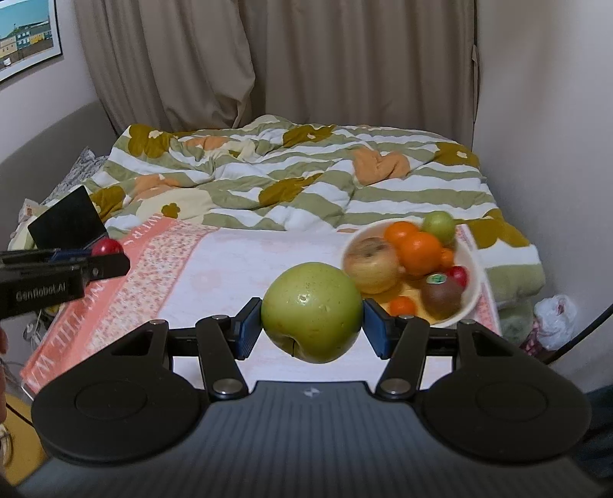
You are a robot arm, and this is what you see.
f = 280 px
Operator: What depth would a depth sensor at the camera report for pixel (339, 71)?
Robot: Roughly 1267mm.
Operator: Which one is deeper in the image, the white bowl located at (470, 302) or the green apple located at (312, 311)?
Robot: Farther: the white bowl
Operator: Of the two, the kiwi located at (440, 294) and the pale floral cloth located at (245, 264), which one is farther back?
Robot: The pale floral cloth is more distant.
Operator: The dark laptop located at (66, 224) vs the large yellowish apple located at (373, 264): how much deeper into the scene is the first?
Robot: The dark laptop located at (66, 224) sits 426mm further back.
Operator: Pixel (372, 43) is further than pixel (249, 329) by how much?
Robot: Looks like 1017mm.
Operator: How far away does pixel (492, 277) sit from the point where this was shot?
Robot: About 504mm.
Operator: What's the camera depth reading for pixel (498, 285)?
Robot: Somewhere near 498mm.
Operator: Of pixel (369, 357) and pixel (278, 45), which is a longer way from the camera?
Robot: That would be pixel (278, 45).
